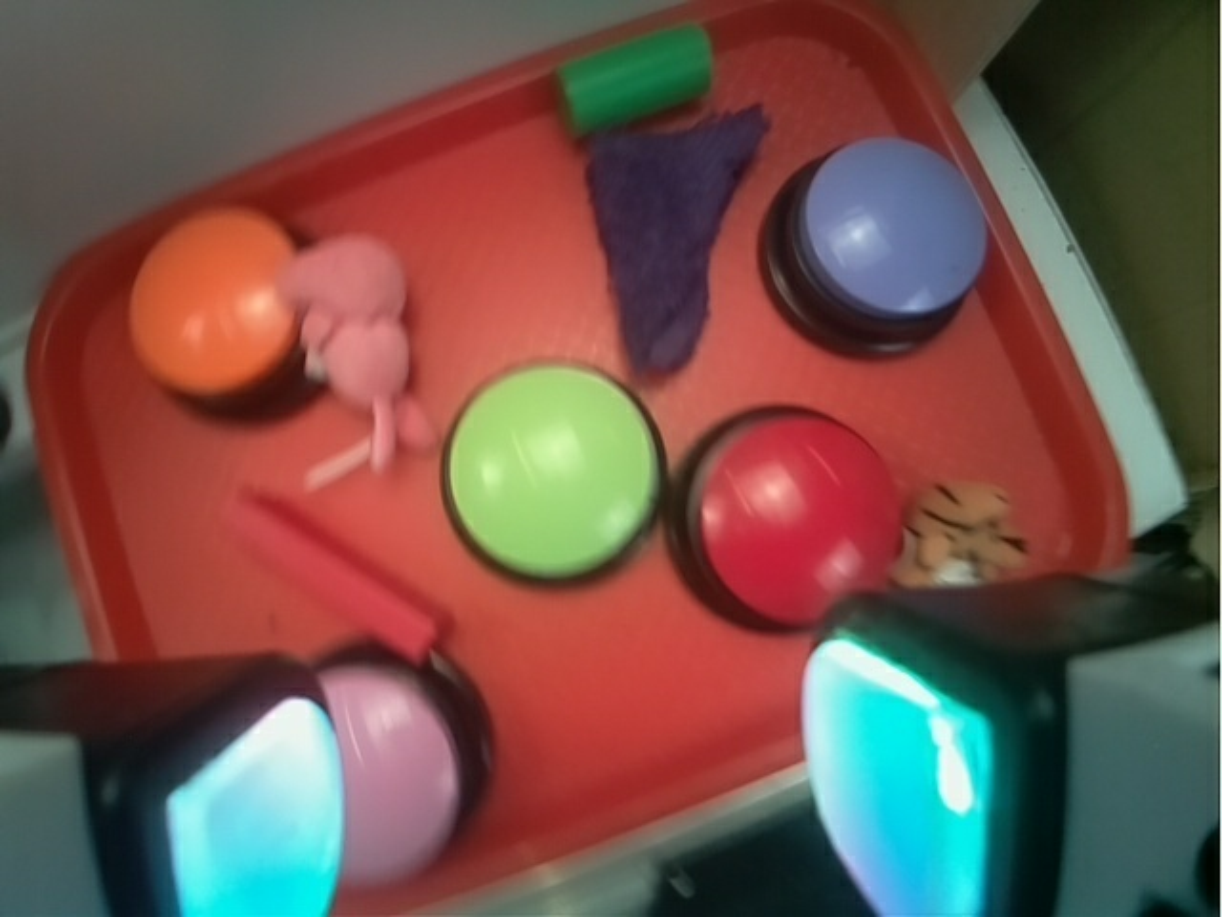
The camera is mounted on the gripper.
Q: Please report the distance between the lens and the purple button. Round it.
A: Along the camera's viewing axis, the purple button is 9 inches out.
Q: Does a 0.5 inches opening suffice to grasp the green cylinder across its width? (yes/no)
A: no
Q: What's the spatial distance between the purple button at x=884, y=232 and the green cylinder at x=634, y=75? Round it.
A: A straight line from the purple button to the green cylinder would be 5 inches long.
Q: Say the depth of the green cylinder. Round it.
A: From the lens, the green cylinder is about 10 inches away.
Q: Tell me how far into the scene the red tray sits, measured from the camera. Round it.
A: The red tray appears at a camera distance of 11 inches.
